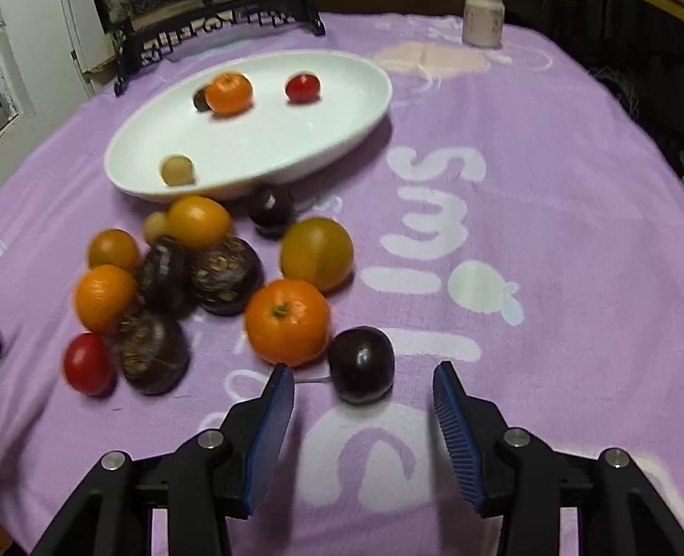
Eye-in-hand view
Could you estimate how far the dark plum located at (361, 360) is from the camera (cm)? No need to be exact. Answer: 13 cm or so.
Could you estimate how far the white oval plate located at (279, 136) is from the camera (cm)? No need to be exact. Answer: 27 cm or so.
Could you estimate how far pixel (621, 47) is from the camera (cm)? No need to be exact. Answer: 124 cm or so.
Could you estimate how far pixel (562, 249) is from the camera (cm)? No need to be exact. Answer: 18 cm or so.
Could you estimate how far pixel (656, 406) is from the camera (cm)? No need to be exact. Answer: 11 cm or so.
